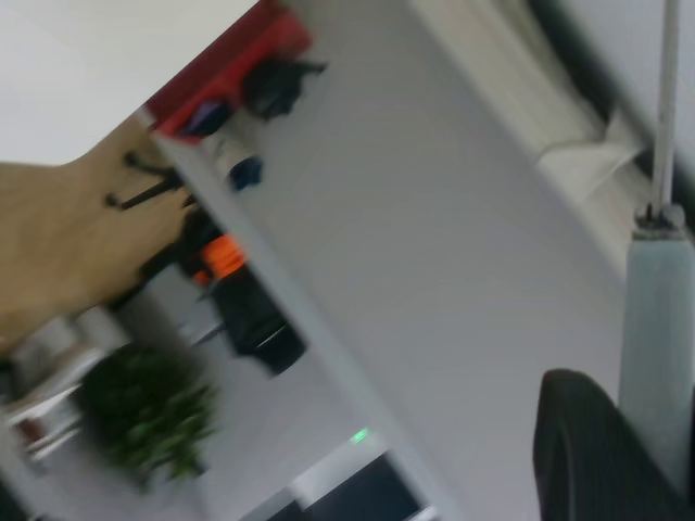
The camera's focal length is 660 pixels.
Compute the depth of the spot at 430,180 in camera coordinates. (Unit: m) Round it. Around 1.41 meters.
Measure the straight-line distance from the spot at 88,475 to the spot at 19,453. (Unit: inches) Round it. Around 27 inches.
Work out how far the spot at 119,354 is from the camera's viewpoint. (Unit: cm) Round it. Around 367 centimeters.
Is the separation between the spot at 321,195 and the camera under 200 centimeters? Yes.
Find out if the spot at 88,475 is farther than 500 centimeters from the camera No.
